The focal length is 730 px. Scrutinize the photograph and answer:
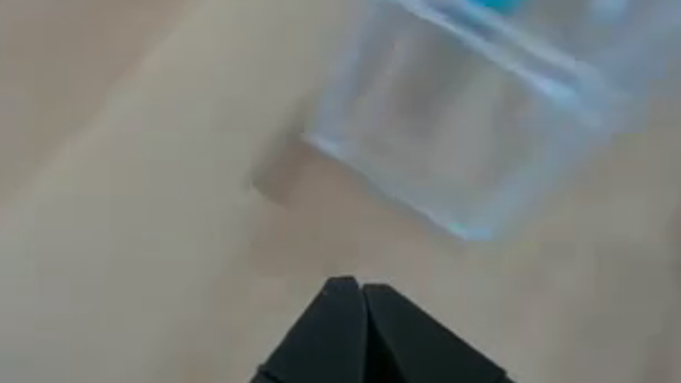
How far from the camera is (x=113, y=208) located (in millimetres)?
182

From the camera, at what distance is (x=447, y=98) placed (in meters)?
0.21

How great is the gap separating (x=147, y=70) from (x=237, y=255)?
5.9cm

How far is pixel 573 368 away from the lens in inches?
7.43

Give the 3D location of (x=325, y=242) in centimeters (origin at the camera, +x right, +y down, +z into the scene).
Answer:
(-0.4, 1.3, 18.9)

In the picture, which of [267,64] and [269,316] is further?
[267,64]

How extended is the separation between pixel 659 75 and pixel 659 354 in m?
0.09

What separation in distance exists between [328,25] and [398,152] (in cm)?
4.4

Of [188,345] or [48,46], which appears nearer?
[188,345]

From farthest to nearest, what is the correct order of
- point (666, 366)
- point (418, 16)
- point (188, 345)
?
point (418, 16) > point (666, 366) > point (188, 345)

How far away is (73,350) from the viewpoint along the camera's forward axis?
167mm

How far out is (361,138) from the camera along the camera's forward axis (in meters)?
0.20

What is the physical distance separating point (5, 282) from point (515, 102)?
14.7cm

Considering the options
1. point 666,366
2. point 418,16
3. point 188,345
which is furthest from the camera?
point 418,16

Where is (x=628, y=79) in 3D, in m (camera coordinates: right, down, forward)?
(0.087, -0.034, 0.228)

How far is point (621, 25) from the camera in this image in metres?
0.24

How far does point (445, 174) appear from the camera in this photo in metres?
0.20

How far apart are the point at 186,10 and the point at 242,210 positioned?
6.4cm

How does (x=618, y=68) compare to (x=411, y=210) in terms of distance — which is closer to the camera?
(x=411, y=210)

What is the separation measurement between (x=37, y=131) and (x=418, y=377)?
5.68 inches

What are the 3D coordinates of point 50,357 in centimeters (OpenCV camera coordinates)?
(-6.7, 3.8, 16.5)

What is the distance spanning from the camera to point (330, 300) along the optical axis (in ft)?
0.32

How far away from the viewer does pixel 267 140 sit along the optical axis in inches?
7.77
